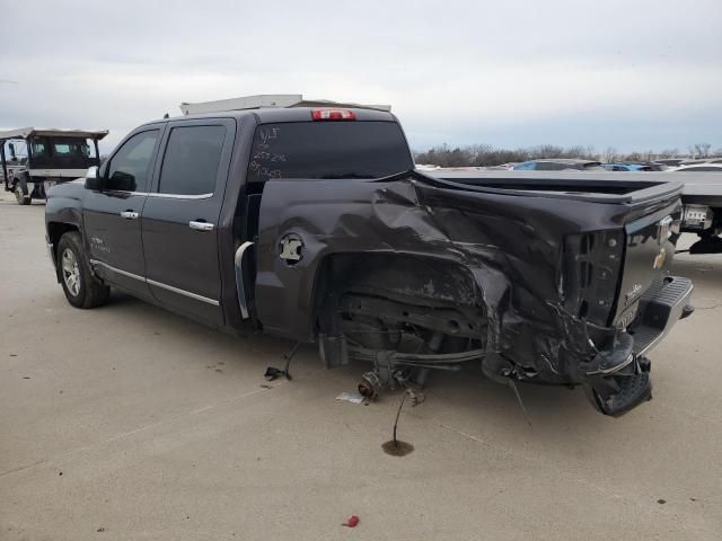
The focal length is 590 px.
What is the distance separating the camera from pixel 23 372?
15.3 ft

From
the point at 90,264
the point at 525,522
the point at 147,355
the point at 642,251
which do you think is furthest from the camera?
the point at 90,264

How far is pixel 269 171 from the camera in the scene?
4309mm

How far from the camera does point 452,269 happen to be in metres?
3.46

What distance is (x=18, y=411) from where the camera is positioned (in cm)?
398

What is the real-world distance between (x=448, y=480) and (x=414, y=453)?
1.06 feet

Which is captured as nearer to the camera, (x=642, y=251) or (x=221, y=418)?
(x=642, y=251)

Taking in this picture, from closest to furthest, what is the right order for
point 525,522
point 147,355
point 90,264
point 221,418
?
point 525,522 → point 221,418 → point 147,355 → point 90,264

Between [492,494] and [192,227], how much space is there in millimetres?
2809

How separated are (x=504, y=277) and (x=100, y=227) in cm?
424

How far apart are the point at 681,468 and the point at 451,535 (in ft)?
4.78

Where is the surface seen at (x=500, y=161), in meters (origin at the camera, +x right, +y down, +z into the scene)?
(9.80, -7.66, 41.72)

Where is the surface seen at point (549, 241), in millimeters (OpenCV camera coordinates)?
(918, -140, 2881)

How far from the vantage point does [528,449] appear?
3.48m

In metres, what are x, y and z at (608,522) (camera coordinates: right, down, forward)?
(1.16, 1.19, 2.79)

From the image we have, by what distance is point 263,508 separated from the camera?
291cm

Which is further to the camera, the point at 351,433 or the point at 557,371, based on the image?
the point at 351,433

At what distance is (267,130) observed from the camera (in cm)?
432

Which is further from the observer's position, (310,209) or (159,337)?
(159,337)

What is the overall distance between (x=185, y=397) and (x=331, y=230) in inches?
65.5

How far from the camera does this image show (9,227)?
1534 centimetres

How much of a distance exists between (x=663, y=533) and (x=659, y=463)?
2.20 ft

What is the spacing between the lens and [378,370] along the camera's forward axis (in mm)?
4090
